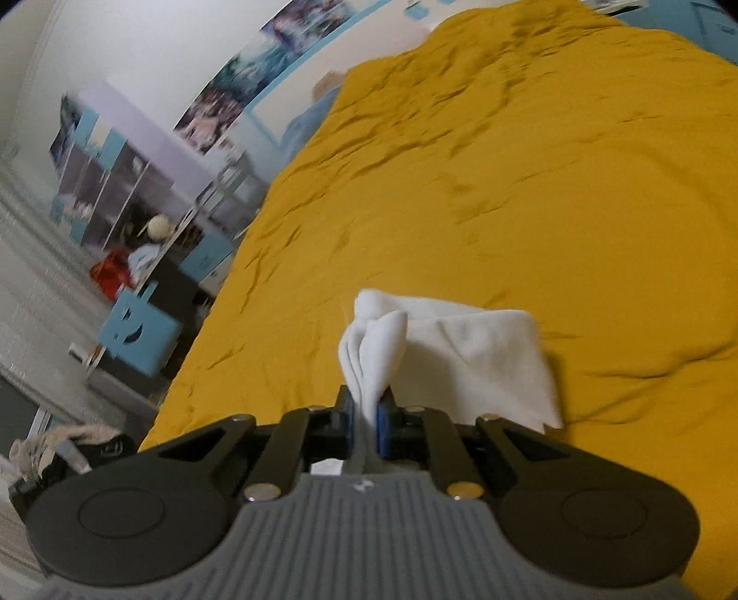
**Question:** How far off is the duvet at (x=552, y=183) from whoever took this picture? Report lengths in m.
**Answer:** 0.363 meters

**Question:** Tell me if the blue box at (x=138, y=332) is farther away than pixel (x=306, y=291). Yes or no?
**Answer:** Yes

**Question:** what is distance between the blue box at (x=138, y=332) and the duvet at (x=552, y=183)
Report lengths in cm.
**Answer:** 204.4 centimeters

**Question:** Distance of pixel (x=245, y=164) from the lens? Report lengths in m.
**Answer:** 1.757 meters

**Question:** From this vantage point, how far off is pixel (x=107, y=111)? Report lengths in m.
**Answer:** 1.378 meters

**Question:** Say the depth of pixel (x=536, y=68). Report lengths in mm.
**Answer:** 608 millimeters

